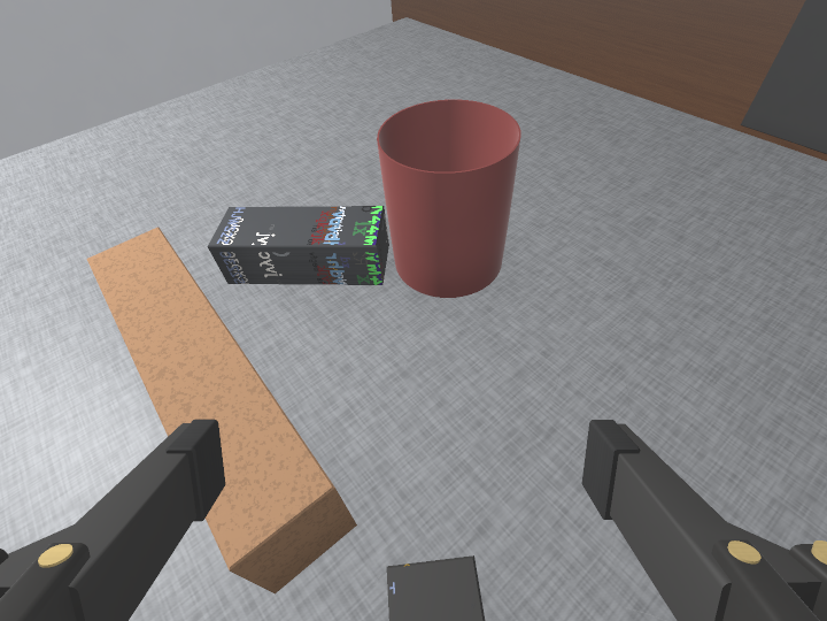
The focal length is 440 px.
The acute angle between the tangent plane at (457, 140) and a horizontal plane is 89 degrees.
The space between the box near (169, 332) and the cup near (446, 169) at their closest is 121 millimetres.
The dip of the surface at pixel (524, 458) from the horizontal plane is 0 degrees.
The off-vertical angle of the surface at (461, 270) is 1 degree.
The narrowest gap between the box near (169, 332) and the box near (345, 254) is 20 millimetres.
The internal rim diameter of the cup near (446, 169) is 84 millimetres.
